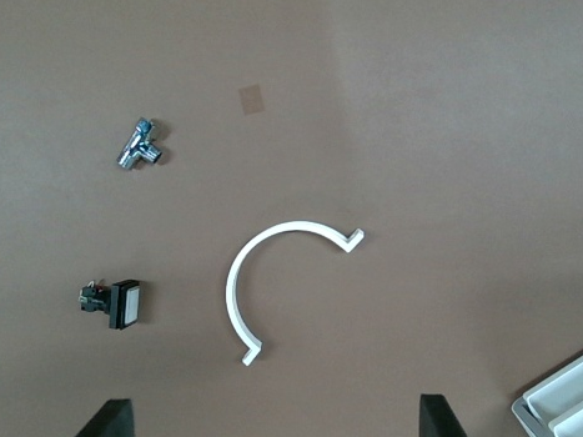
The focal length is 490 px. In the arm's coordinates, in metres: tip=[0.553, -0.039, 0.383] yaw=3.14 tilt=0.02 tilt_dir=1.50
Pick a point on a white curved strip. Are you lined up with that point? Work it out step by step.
White curved strip: at (298, 225)
Going straight down, the gripper lands at: (301, 243)
Gap right in the image ≈ -0.002 m
Gap up in the image ≈ 0.021 m
Image right, in the arm's axes = (cos(yaw), sin(yaw)) = (cos(3.14), sin(3.14)) = (-1.000, 0.002)
Image up, in the arm's axes = (-sin(yaw), cos(yaw)) = (-0.002, -1.000)
Move = gap right × image right + gap up × image up = -0.002 × (-1.000, 0.002) + 0.021 × (-0.002, -1.000) = (0.002, -0.021) m
New position = tip + move = (0.553, -0.039) + (0.002, -0.021) = (0.555, -0.060) m
Length of the move = √(0.002² + (-0.021)²) = 0.021 m
Lined up (within 0.02 m)? 0.021 ≥ 0.02, so no
